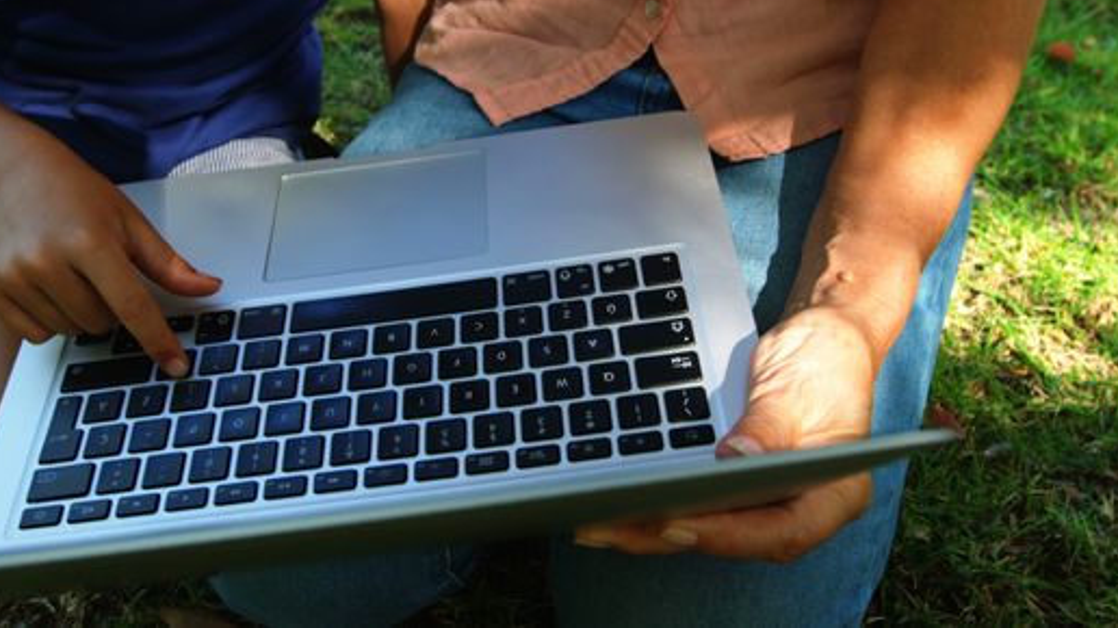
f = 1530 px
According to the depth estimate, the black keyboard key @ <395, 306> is 0.66 metres from the camera.
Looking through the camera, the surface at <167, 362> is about 0.64 metres away.
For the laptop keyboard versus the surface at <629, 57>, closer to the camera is the laptop keyboard.
